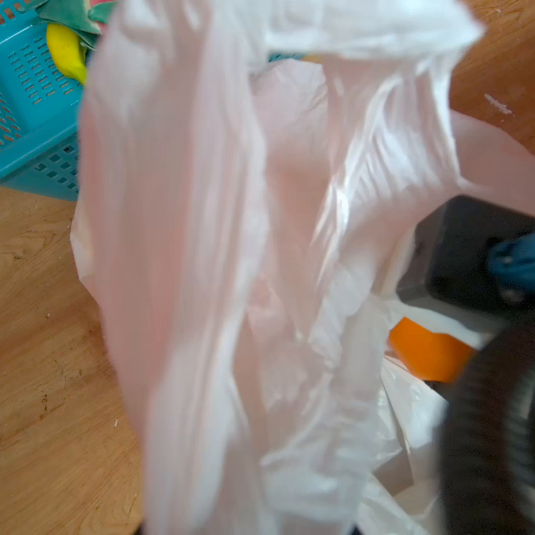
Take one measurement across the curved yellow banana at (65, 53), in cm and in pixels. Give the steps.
Real size ~ 2.9 cm
Endpoints: (52, 58), (83, 47)
Size in the image = sqrt((83 - 52)**2 + (58 - 47)**2) = 33 px
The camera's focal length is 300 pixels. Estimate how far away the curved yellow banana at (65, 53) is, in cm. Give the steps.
Distance from the camera = focal length * real size / size in the image = 300 * 2.9 / 33 = 26.4 cm
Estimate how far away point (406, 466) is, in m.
0.213
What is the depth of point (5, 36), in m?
0.305
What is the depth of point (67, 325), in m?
0.248
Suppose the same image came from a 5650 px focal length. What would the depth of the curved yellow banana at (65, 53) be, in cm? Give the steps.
Distance from the camera = focal length * real size / size in the image = 5650 * 2.9 / 33 = 496.5 cm
